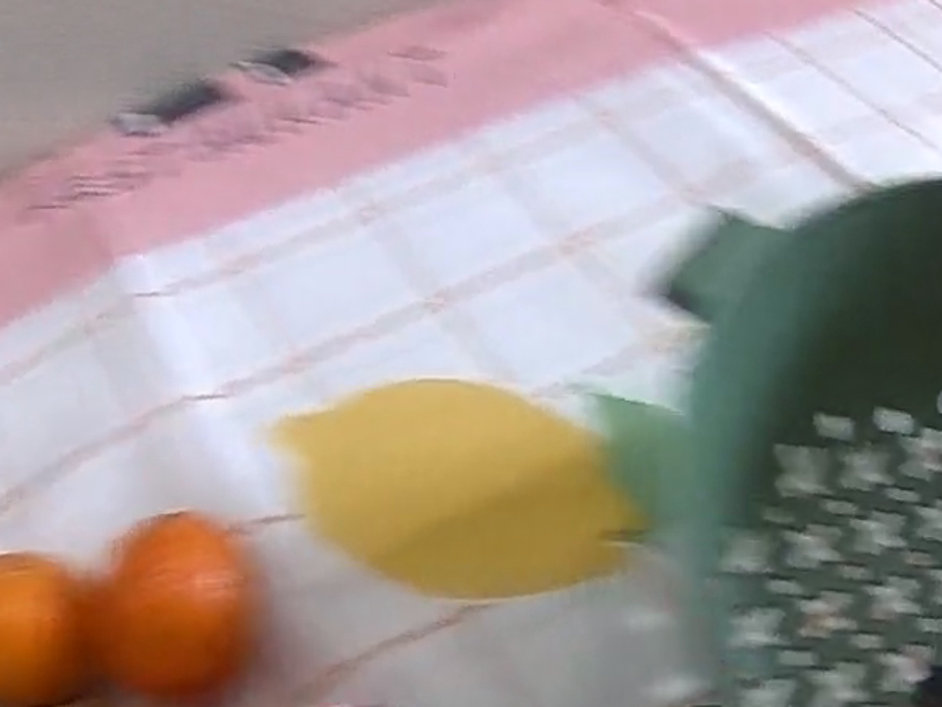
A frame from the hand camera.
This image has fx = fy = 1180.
<question>Is the fruit at (184, 582) more or less of a hazard to an arm working on the left side of the view than to one on the right?</question>
<answer>more</answer>
<question>If the photo were mistakenly rotated 180 degrees and then flipped top-to-bottom, which side of centre would the fruit at (184, 582) be on, left or right?</question>
<answer>right</answer>
